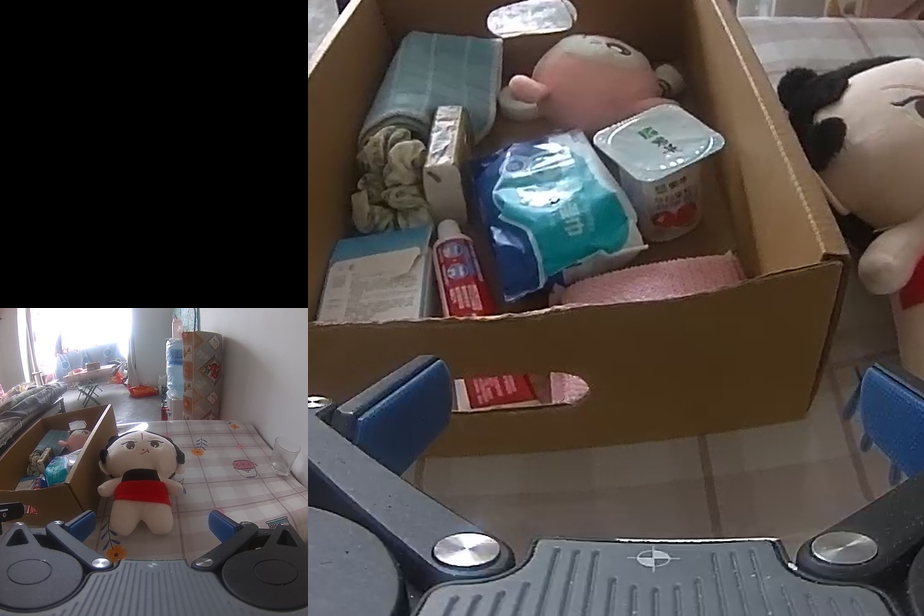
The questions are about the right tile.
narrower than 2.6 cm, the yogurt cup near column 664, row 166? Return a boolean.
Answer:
False
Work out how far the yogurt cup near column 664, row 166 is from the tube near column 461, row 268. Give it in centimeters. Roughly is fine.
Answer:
It comes to 13 cm.
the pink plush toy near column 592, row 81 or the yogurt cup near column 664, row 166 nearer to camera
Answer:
That would be the yogurt cup.
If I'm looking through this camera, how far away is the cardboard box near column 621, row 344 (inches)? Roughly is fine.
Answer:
9 in from the camera.
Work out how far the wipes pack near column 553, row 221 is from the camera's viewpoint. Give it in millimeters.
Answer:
Its depth is about 343 mm.
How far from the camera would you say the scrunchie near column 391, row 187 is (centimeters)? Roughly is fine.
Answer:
Its depth is about 39 cm.
